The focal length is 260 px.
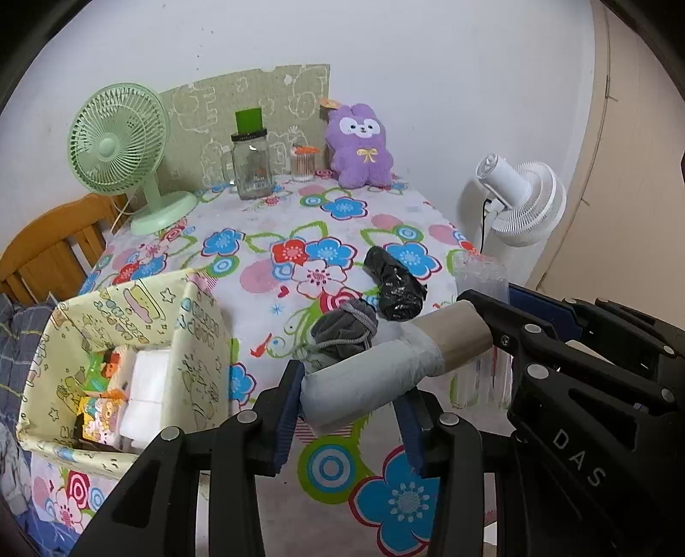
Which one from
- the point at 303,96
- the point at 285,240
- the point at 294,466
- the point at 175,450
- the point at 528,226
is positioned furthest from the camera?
the point at 528,226

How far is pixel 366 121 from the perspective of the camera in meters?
0.49

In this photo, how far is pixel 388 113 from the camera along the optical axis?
0.55 metres

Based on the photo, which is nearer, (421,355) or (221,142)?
(421,355)

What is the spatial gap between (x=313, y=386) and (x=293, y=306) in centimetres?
19.5

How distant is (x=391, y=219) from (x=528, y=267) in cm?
115.4

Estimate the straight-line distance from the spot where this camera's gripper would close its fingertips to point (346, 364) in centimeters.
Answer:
2.7

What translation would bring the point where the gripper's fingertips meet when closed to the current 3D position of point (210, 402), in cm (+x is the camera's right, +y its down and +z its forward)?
(-9.5, 3.8, 2.9)

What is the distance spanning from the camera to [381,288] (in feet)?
0.92

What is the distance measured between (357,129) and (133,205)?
24.15 inches

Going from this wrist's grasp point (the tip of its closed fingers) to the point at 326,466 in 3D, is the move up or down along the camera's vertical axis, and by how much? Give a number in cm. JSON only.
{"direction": "down", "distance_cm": 9.5}

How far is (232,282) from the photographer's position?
0.32 m

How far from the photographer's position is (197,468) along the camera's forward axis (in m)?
0.06

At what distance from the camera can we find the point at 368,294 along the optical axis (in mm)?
305

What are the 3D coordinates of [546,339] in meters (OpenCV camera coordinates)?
(0.071, 0.014, 0.072)

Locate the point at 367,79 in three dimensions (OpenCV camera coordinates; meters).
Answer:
(0.055, -0.530, 0.467)

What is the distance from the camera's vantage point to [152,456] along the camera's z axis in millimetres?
51

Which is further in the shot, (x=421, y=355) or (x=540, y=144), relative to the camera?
(x=540, y=144)

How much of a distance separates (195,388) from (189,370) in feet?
0.04

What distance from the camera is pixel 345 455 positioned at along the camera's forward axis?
18.2 cm

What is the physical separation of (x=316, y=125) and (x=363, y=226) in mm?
342

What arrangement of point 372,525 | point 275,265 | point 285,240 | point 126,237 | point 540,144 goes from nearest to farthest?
1. point 372,525
2. point 275,265
3. point 285,240
4. point 126,237
5. point 540,144

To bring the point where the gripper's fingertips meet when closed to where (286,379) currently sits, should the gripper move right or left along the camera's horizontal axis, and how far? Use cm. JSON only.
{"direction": "left", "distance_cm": 2.4}

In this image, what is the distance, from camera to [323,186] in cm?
52.9

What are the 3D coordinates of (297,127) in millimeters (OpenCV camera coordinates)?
(-114, -412, 529)

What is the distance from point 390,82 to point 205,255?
58.3cm

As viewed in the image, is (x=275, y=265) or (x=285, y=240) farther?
(x=285, y=240)
